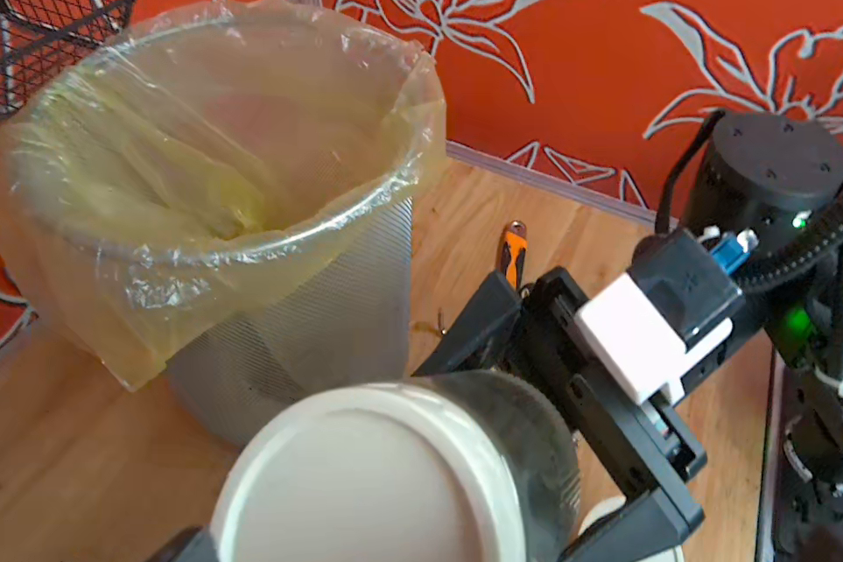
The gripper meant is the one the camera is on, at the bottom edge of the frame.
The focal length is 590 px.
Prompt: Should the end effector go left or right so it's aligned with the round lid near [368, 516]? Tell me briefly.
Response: Looks like left.

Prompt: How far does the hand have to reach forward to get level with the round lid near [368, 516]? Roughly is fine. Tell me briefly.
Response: 2cm.

